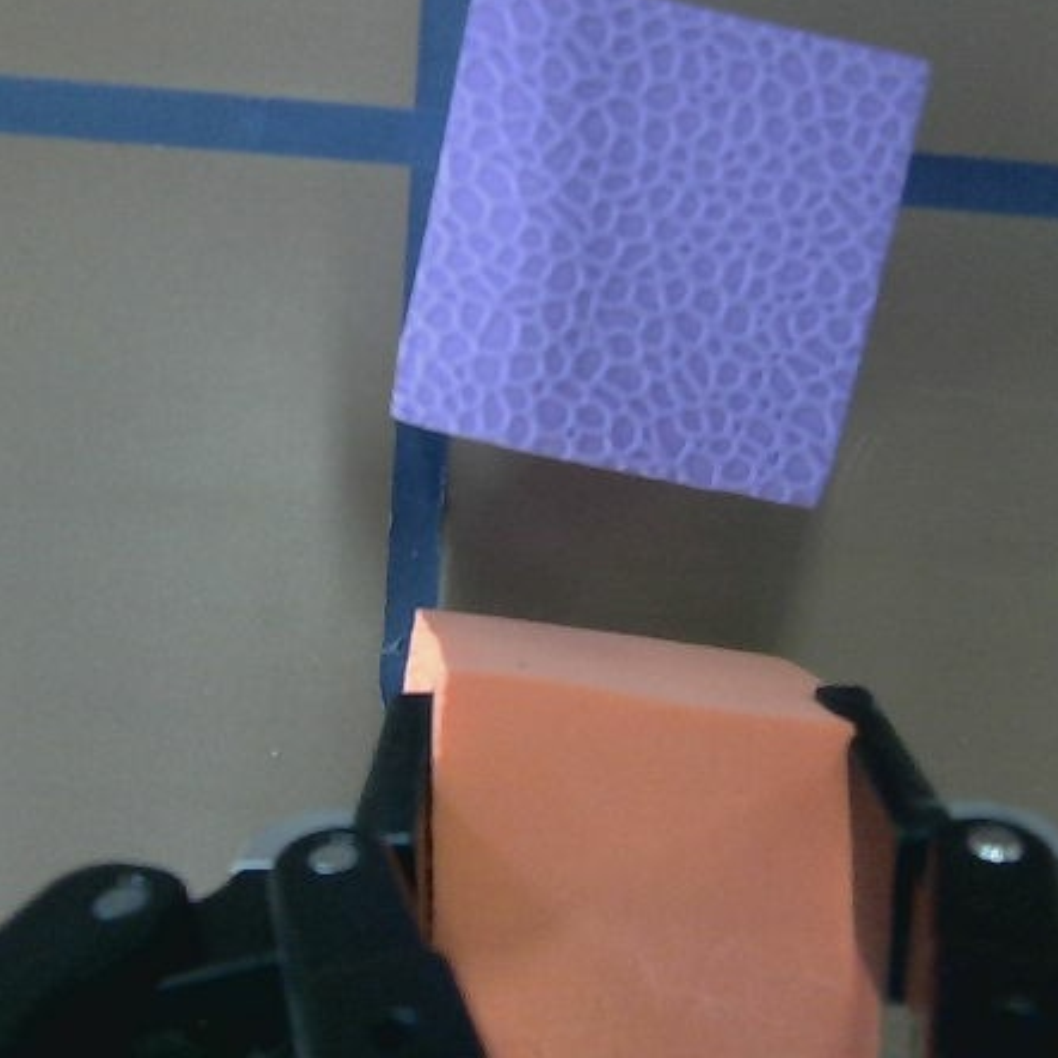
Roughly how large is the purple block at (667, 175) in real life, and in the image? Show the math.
True size ≈ 5.8 cm
Opposite edges: (598, 467), (707, 11)
Size in the image = √((707 - 598)² + (467 - 11)²) = 469 px
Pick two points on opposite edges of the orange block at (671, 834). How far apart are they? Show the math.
True size ≈ 5.0 cm
Opposite edges: (433, 834), (849, 834)
Size in the image = 849 - 433 = 416 px
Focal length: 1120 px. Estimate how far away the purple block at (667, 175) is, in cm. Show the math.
Depth = focal length × true size / size in the image = 1120 × 5.8 / 469 = 13.9 cm
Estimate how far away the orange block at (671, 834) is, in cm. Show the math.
Depth = focal length × true size / size in the image = 1120 × 5.0 / 416 = 13.5 cm
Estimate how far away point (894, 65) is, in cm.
14.0
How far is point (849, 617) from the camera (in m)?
0.22
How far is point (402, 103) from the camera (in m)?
0.20
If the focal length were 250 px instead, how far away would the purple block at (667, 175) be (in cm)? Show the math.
Depth = focal length × true size / size in the image = 250 × 5.8 / 469 = 3.1 cm
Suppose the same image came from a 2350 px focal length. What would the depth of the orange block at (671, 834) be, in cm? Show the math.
Depth = focal length × true size / size in the image = 2350 × 5.0 / 416 = 28.2 cm
